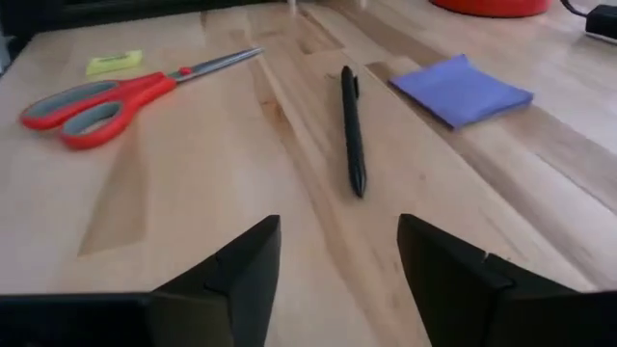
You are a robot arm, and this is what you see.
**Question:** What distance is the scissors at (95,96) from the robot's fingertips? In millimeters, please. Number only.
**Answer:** 224

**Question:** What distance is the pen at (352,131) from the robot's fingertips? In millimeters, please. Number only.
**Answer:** 102

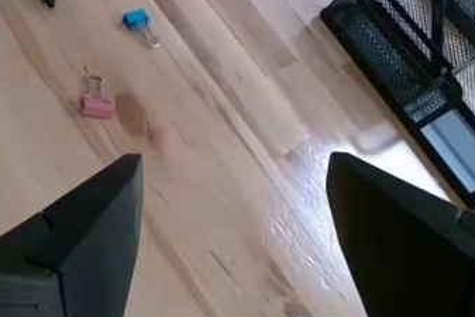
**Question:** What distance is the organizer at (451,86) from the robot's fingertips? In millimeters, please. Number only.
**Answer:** 345

